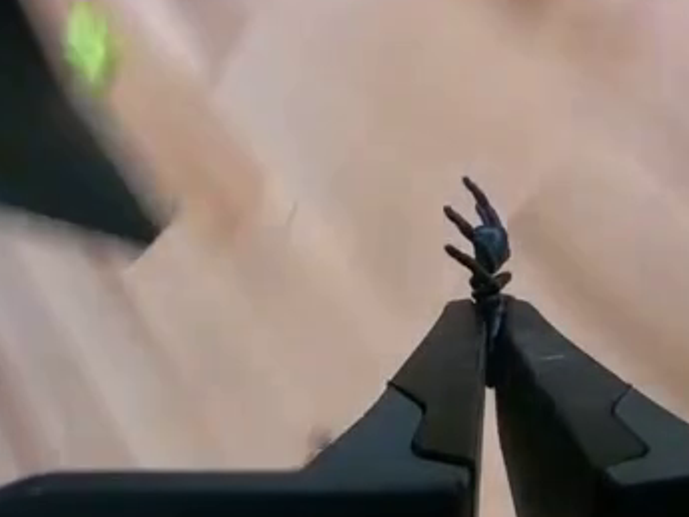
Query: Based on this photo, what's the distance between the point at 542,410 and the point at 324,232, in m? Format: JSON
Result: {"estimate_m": 0.147}
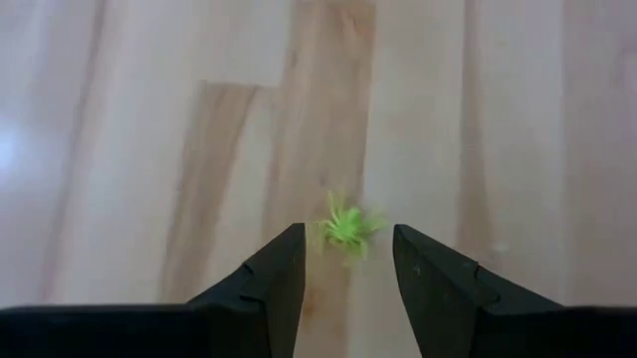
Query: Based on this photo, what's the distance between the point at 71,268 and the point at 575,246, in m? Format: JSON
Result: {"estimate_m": 0.229}
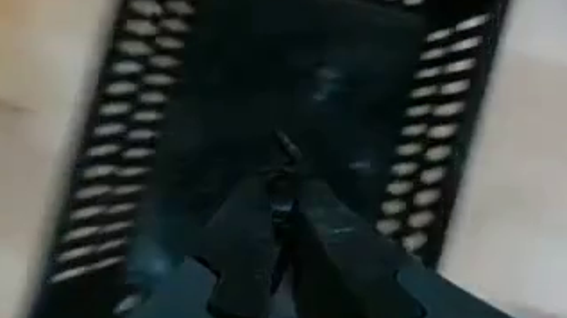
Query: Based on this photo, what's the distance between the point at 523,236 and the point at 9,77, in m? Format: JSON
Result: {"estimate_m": 0.207}
